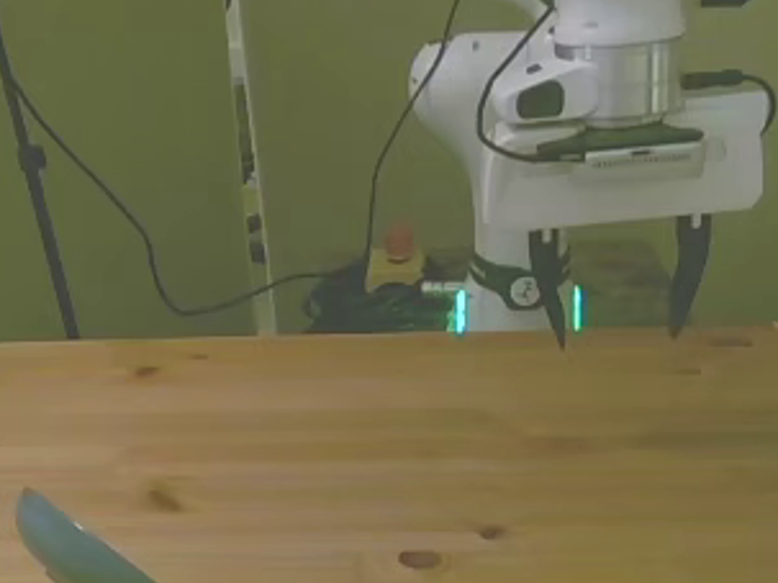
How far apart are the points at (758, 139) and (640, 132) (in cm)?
8.5
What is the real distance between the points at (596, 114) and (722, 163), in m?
0.103
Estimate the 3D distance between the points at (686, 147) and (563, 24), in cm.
12.1
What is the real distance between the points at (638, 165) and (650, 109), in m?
0.049
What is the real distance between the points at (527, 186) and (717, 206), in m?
0.135
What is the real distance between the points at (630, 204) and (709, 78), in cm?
9.6
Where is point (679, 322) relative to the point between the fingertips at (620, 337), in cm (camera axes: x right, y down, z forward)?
4.0, -1.0, -1.8
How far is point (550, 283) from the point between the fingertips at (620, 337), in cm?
7.7
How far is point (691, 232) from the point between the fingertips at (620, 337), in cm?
9.7
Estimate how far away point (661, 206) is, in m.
0.704
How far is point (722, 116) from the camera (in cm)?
67.5
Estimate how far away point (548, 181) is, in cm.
69.7
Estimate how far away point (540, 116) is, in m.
0.662
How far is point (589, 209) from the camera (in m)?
0.706
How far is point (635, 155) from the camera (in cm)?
69.0
